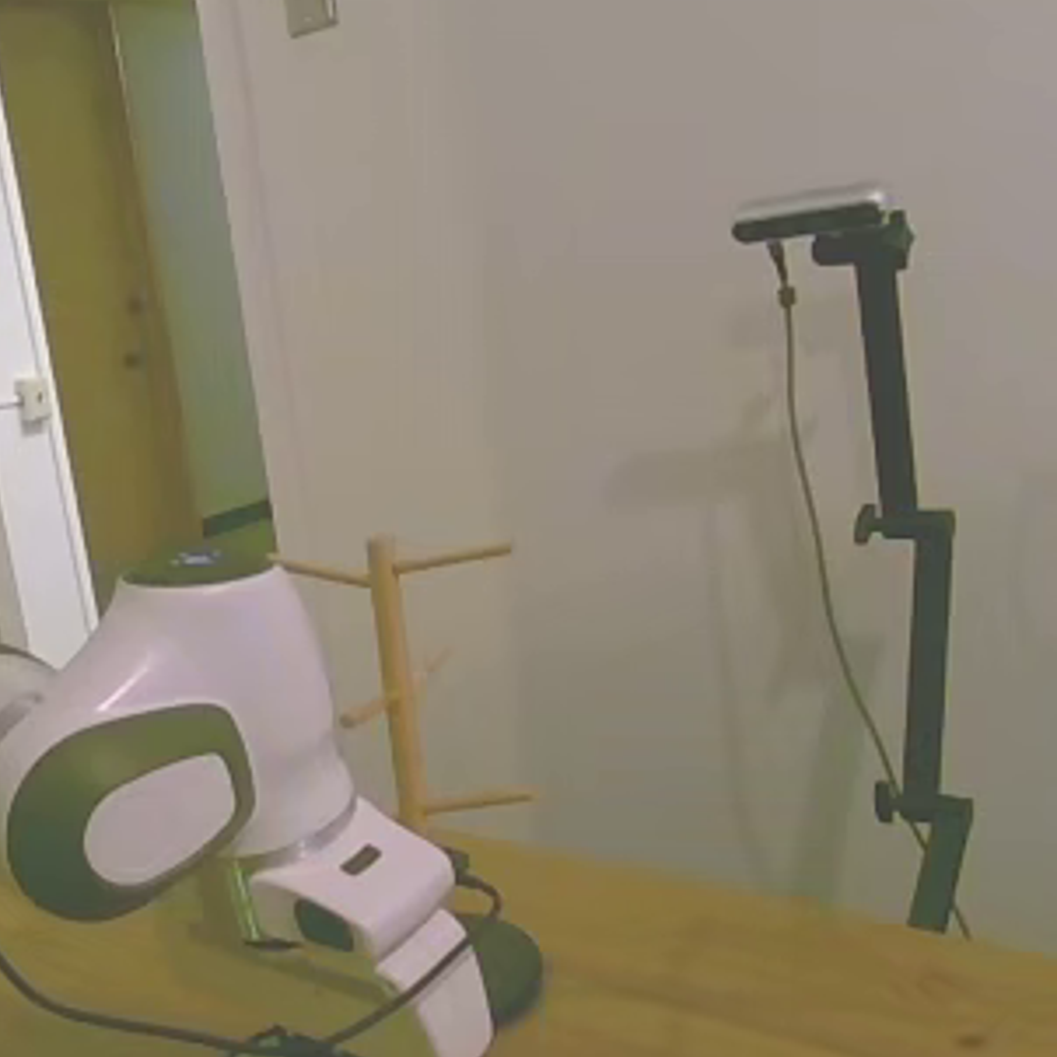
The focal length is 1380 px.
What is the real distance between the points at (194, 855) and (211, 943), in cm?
15.9
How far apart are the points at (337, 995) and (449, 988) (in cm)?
6.5
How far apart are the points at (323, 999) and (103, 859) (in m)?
0.17
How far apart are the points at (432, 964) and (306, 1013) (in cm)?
9.8
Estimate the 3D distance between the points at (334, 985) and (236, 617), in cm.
19.3
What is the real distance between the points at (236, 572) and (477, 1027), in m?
0.24
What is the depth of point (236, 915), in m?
0.64
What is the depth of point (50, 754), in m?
0.55
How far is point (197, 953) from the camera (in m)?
0.73
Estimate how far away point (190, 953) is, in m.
0.73
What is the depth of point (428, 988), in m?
0.61
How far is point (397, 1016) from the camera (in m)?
0.64
